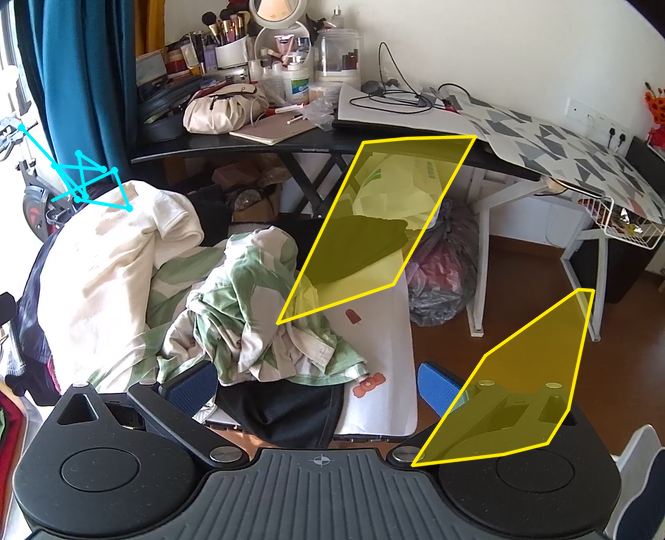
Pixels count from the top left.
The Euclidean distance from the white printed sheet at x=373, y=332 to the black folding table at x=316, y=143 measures 17 inches.
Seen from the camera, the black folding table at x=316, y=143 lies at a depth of 26 inches.
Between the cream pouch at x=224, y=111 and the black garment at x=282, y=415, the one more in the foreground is the black garment.
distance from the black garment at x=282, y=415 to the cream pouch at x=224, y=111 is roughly 28 inches
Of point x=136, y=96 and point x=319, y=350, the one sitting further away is point x=136, y=96.
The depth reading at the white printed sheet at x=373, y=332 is 23 inches.
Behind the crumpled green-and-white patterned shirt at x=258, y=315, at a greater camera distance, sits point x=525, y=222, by 33 inches.
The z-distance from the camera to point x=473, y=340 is 44 inches.
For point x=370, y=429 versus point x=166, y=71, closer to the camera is point x=370, y=429.
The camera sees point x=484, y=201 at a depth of 43 inches.
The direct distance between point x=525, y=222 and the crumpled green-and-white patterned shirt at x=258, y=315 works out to 59 inches.
